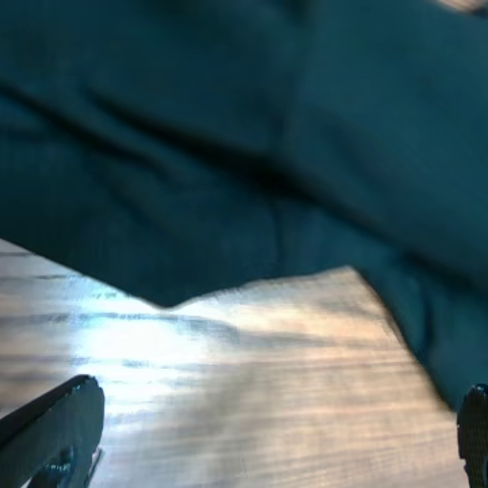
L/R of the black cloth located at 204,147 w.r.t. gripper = left
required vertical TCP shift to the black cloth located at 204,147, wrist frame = 38 mm up
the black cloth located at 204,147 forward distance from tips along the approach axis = 73 mm
